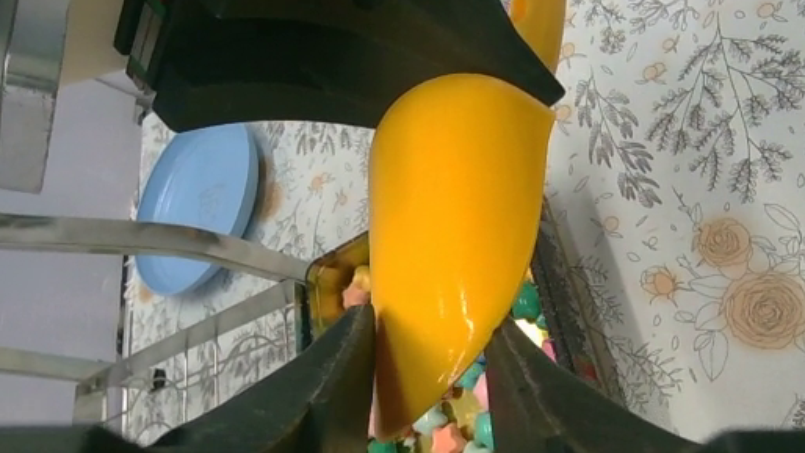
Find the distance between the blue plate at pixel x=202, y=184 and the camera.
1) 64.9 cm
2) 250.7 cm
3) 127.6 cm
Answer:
1
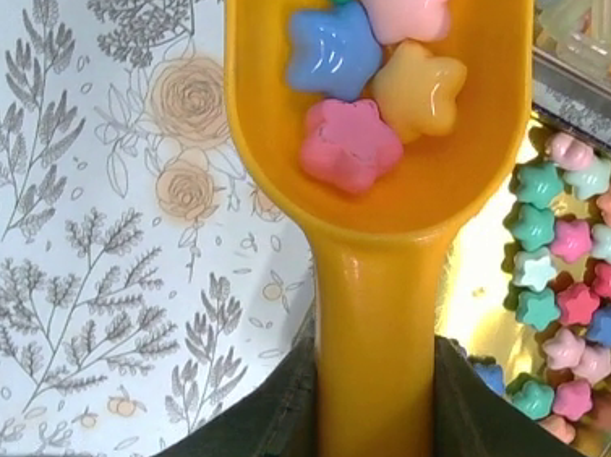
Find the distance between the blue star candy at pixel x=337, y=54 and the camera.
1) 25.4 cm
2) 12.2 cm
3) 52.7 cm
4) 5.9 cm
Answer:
2
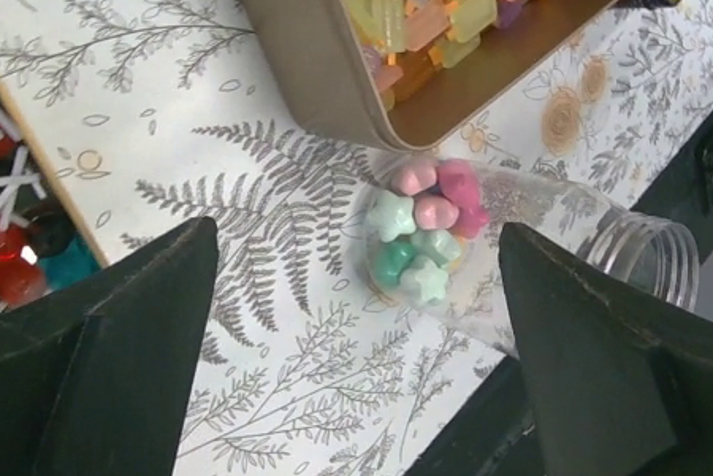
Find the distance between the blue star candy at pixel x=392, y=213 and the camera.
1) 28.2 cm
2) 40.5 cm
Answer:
1
